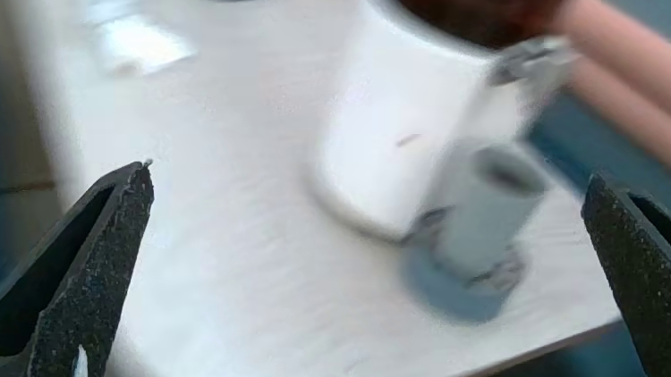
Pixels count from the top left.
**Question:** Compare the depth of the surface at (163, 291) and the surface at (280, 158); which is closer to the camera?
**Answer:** The surface at (163, 291).

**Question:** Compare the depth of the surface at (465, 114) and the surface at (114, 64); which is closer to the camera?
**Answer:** The surface at (465, 114).

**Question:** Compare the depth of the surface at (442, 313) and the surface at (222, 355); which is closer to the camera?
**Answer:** The surface at (222, 355).

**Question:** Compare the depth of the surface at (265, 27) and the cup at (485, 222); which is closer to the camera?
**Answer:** The cup at (485, 222).

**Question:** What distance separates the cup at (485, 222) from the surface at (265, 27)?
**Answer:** 63.3 centimetres.

